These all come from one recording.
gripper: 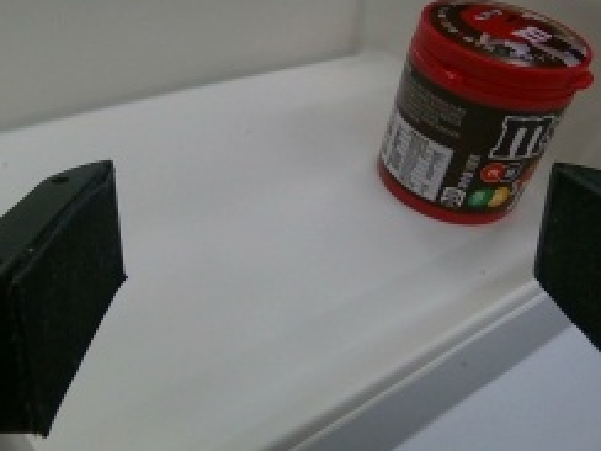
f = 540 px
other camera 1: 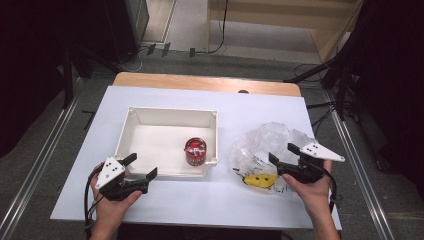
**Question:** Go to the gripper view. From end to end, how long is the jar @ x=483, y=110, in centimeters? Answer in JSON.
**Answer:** {"result_cm": 9.0}

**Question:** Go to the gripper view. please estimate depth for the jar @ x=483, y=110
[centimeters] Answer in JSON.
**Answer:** {"result_cm": 19.1}

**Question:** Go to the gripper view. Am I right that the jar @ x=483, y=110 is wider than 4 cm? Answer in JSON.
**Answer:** {"result": true}

